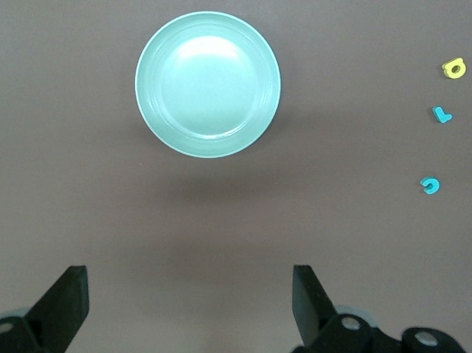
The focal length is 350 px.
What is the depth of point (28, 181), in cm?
54.3
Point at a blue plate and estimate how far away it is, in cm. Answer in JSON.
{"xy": [207, 81], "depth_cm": 48.8}
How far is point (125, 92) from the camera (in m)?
0.504
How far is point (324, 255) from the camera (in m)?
0.551
